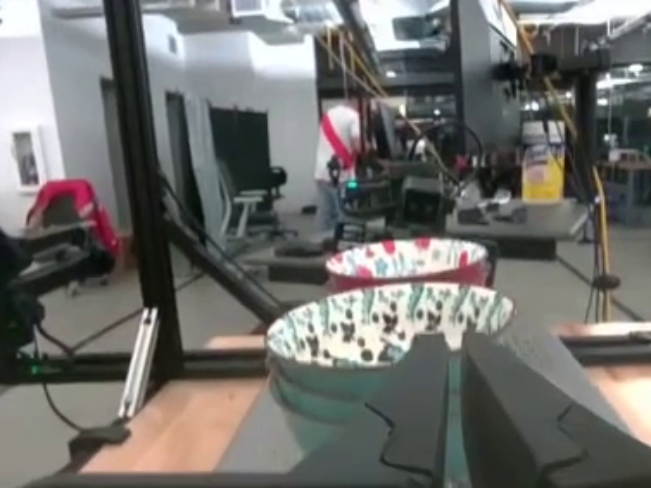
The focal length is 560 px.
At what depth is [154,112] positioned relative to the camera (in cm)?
78.9

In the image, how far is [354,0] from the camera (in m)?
4.812

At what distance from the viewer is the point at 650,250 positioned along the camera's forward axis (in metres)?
5.012

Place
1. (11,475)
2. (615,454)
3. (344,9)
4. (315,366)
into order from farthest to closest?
(344,9)
(11,475)
(315,366)
(615,454)

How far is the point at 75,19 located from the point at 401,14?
3.056 meters

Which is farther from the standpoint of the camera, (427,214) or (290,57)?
(290,57)

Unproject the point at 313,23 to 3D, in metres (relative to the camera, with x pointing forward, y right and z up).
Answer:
(5.602, -0.093, 2.160)

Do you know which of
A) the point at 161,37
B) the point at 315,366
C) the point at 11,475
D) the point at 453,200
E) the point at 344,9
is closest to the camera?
the point at 315,366

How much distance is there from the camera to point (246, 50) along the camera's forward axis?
5.690 m

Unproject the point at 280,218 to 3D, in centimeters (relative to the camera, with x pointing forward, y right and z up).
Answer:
(536.8, -39.3, 23.9)

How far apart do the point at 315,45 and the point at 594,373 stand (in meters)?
5.396

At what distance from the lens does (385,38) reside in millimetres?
5369

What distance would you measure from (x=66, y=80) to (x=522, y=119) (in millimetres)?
5176

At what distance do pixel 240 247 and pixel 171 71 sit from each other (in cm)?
188.0

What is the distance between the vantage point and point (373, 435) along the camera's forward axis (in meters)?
0.064

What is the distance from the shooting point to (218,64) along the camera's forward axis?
568.6cm

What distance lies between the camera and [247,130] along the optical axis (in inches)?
222.80

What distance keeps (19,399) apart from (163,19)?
3.947m

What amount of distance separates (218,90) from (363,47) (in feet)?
4.873

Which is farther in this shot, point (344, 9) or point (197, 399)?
point (344, 9)

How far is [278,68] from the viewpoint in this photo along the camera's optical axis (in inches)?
225.15

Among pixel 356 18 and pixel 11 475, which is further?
pixel 356 18

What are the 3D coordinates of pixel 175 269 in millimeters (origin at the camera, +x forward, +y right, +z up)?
(844, -212, -38)
